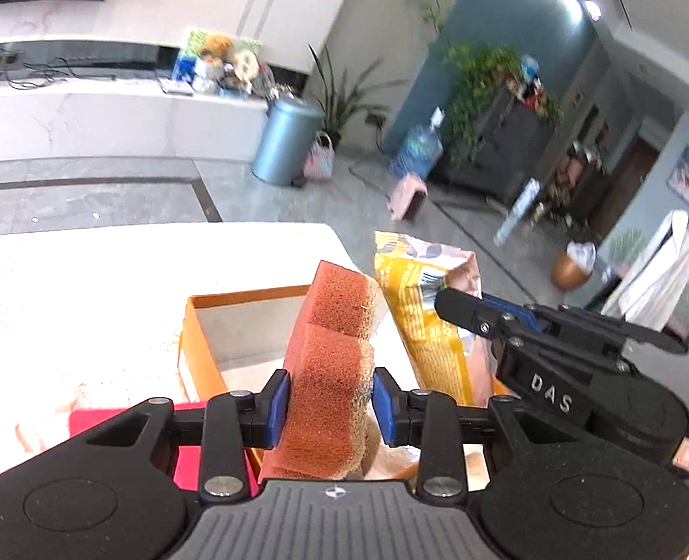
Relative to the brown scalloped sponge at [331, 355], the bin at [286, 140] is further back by 1.40 metres.
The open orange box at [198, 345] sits 0.27 metres from the camera.
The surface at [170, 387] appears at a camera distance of 0.33 metres.
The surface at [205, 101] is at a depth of 1.39 metres.
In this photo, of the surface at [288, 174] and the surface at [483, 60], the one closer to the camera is the surface at [288, 174].
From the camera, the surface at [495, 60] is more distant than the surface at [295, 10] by 0.63 metres.
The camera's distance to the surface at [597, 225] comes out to 4.42 metres.
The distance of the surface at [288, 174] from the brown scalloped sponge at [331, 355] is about 1.63 metres.
